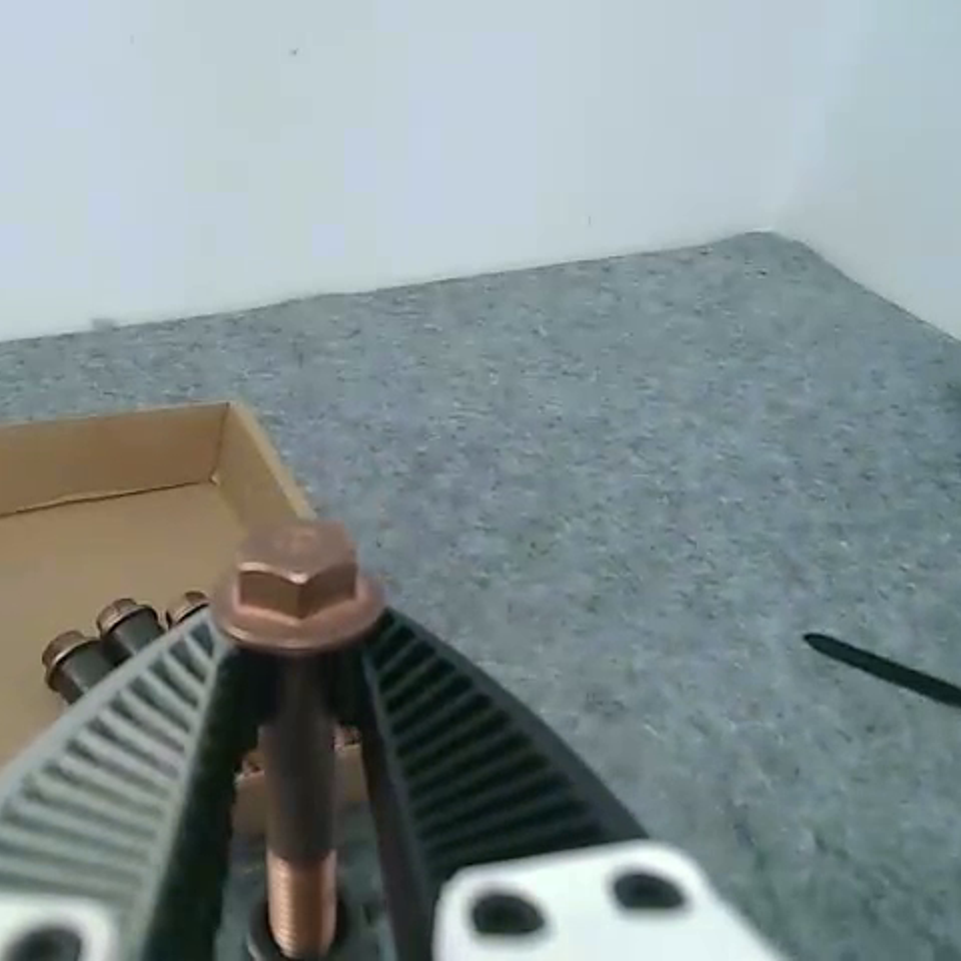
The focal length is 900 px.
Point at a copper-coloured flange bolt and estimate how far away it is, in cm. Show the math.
Location: (77, 665)
Endpoints: (47, 683), (97, 643)
Size in the image = √((97 − 47)² + (683 − 643)²) = 64 px
Actual size ≈ 1.8 cm
Distance from the camera = focal length × actual size ÷ size in the image = 900 × 1.8 ÷ 64 = 25.3 cm
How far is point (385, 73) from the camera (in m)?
0.43
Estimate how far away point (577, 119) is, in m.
0.52
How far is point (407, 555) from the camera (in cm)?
34.2
